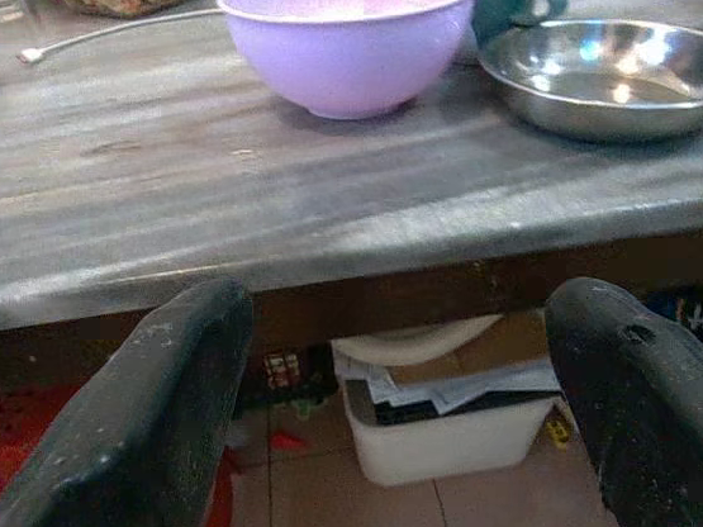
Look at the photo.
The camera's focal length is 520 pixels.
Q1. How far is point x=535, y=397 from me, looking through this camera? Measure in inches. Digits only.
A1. 27.9

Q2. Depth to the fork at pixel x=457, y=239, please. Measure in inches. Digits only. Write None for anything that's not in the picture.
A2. None

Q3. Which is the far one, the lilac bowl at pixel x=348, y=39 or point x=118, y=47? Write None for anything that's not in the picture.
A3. point x=118, y=47

